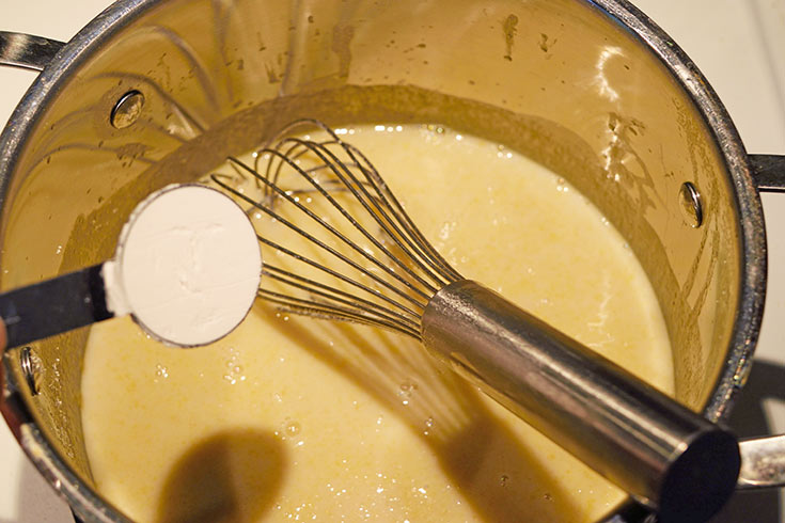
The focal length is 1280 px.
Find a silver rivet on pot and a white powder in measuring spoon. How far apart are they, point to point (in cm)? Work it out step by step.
Silver rivet on pot: at (29, 369), depth ≈ 36.4 cm
White powder in measuring spoon: at (186, 266), depth ≈ 33.3 cm
Offset across the image ≈ 5.8 cm
Depth offset = 36.4 - 33.3 = 3.1 cm
Total distance = √(offset across the image² + depth offset²) = √(5.8² + 3.1²) = 6.6 cm
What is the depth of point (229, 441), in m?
0.418
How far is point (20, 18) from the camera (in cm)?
47.4
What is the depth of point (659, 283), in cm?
44.8
